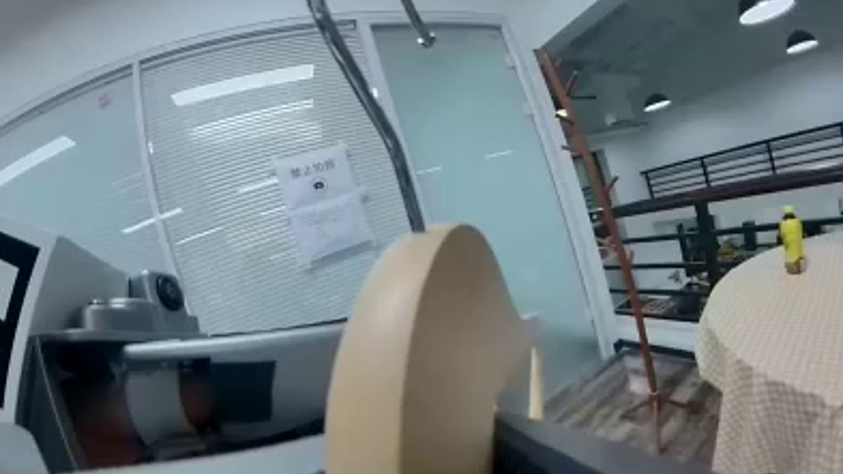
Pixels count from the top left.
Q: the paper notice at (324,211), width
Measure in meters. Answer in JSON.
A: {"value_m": 0.35}
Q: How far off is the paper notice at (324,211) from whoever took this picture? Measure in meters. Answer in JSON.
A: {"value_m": 1.41}
